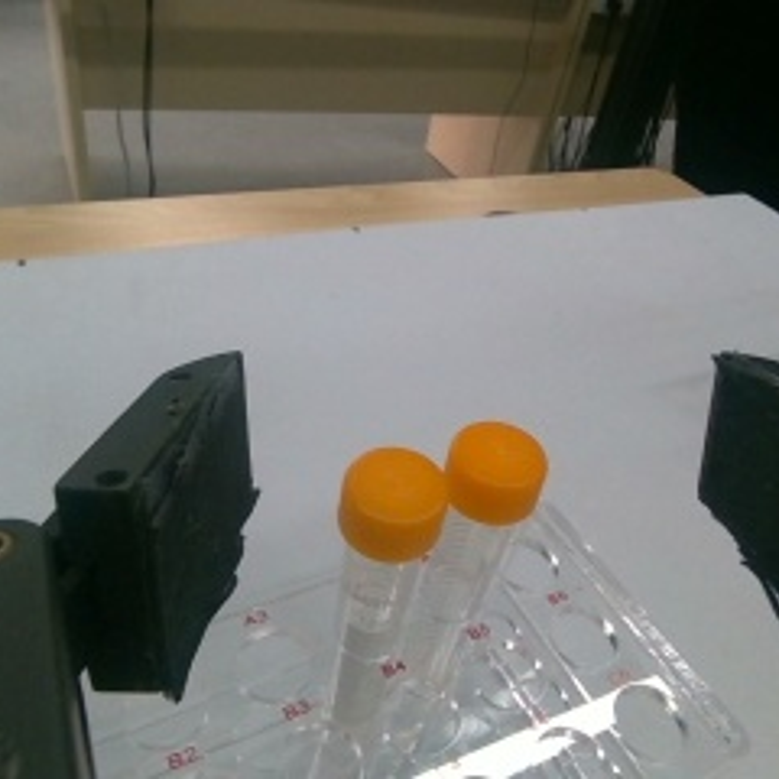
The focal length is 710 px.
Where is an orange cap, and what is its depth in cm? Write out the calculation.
Position in the image: (394, 498)
Endpoints: (392, 449), (392, 559)
Apparent size = 559 - 449 = 110 px
True size ≈ 2.1 cm
Distance from the camera = focal length · true size / apparent size = 710 · 2.1 / 110 = 13.6 cm
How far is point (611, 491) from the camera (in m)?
0.32
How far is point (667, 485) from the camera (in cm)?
32.9
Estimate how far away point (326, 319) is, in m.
0.38
